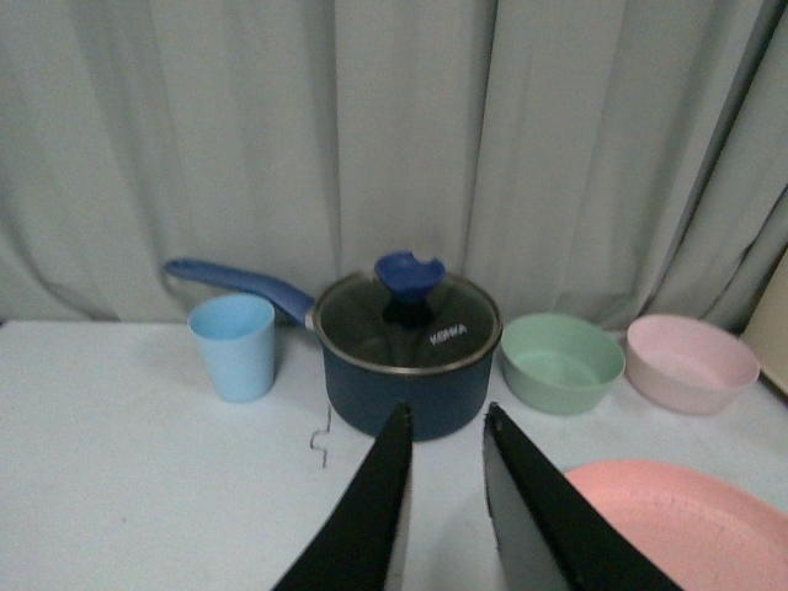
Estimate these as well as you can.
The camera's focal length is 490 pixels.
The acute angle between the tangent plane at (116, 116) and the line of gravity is 5°.
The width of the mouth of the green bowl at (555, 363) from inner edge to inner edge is 4.3 inches.
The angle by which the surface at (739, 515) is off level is 46°.
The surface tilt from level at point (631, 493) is 38°.
